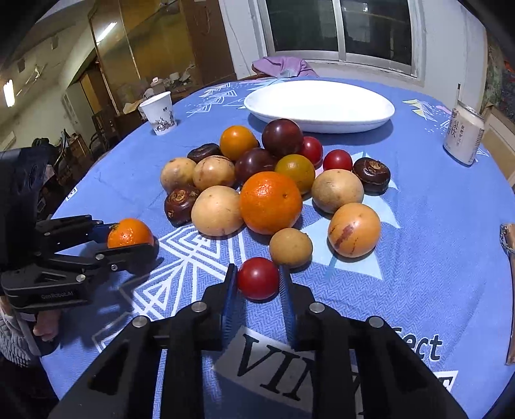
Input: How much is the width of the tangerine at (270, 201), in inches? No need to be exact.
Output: 2 in
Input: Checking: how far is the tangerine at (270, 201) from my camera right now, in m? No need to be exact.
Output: 0.13 m
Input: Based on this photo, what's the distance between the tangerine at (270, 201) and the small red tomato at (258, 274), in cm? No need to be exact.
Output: 5 cm
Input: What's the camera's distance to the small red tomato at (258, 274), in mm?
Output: 114 mm
